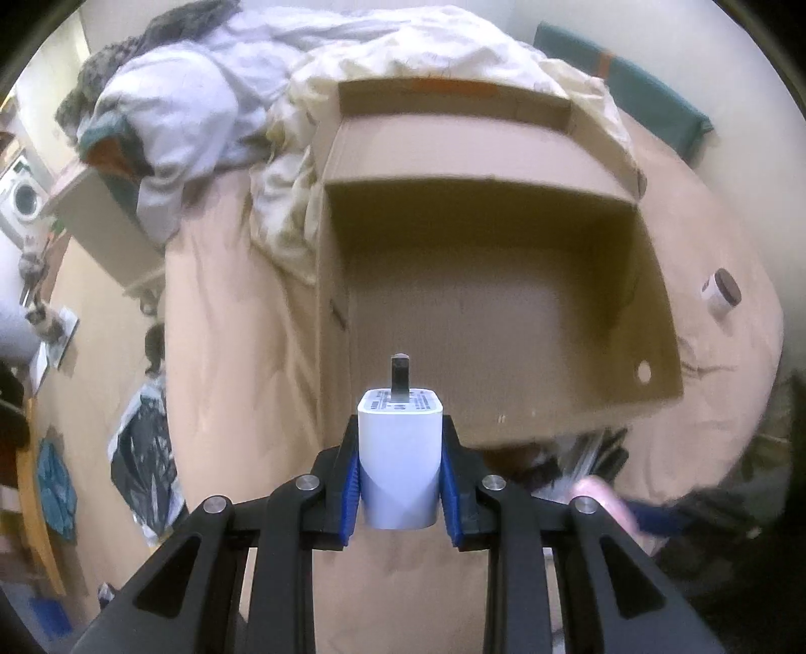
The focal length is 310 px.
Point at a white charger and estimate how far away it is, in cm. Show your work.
Position in the image: (400, 468)
Edge pixels: (358, 441), (442, 441)
Size in the image = 442 - 358 = 84 px
Actual size: about 2.5 cm
Depth = focal length * actual size / size in the image = 310 * 2.5 / 84 = 9.2 cm
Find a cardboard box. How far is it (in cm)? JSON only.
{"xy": [504, 302], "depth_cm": 29.1}
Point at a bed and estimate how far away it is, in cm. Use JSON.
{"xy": [242, 403], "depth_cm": 25.9}
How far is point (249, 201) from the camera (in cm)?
36.7
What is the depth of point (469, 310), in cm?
28.8
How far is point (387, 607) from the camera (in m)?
0.188
